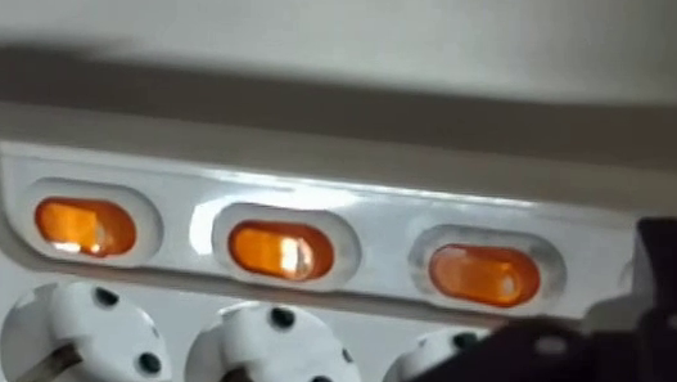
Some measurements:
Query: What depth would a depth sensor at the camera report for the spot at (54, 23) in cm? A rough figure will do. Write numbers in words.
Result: Twenty-four centimetres
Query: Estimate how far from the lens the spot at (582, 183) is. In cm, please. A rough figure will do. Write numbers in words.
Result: Nineteen centimetres
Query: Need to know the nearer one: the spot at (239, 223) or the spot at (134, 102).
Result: The spot at (239, 223)
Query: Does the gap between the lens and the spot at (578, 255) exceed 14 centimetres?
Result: Yes
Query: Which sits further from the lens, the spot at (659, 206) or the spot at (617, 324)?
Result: The spot at (659, 206)
